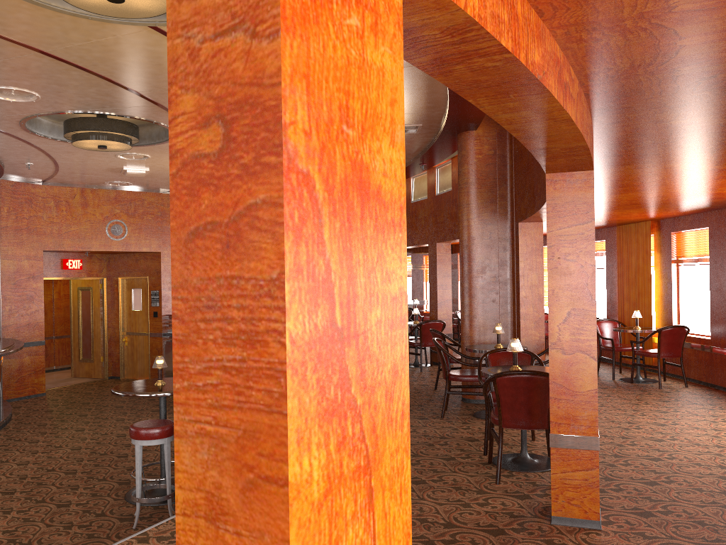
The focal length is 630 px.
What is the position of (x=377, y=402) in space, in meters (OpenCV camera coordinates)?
(0.03, 0.21, 1.10)

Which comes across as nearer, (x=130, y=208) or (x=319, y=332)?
(x=319, y=332)

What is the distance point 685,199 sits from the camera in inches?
265

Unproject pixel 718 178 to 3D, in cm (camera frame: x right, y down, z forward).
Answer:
(299, -86, 528)

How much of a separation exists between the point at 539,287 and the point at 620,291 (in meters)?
3.85

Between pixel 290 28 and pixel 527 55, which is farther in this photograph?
pixel 527 55

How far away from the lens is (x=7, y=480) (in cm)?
601

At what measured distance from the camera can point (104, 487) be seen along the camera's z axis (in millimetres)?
5729

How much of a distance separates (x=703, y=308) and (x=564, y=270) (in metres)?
5.79

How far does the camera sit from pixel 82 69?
5101mm

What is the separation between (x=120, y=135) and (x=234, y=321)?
6.76 m

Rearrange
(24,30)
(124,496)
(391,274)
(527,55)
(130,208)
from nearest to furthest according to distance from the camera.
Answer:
(391,274) < (527,55) < (24,30) < (124,496) < (130,208)

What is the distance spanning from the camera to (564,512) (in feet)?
12.0

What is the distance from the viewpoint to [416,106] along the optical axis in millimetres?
6408

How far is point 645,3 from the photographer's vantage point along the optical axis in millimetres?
1863

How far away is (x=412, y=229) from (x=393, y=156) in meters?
10.3

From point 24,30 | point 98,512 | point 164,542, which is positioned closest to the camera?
point 164,542

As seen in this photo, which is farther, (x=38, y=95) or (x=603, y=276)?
(x=603, y=276)

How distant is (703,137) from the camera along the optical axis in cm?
369

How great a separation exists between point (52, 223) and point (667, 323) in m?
9.93

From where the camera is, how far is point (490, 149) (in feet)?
23.8

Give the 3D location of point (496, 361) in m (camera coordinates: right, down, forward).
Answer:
(1.20, 0.72, 5.63)

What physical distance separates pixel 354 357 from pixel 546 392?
140 inches
